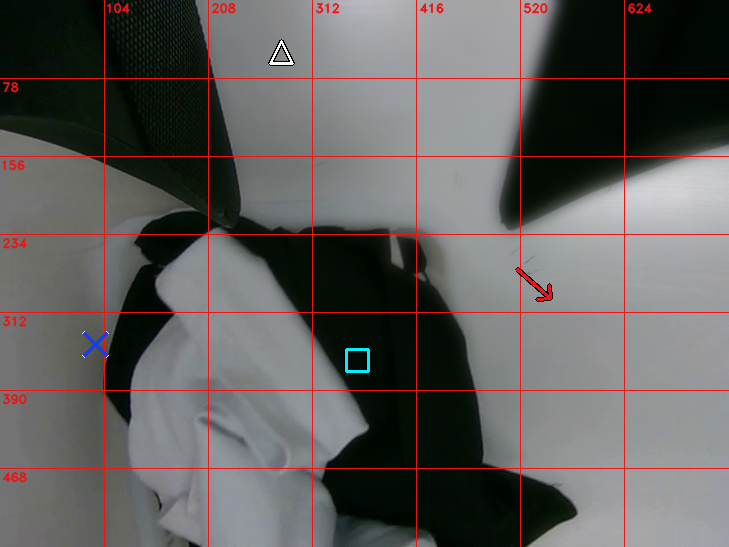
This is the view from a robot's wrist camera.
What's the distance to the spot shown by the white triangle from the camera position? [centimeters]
38.0 cm.

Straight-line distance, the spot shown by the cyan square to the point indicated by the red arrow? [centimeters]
20.3 cm.

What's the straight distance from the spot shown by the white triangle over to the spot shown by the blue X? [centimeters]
28.2 cm.

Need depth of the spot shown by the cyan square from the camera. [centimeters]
25.7 cm.

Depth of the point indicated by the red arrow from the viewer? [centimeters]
37.4 cm.

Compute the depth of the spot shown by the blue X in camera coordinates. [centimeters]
33.8 cm.

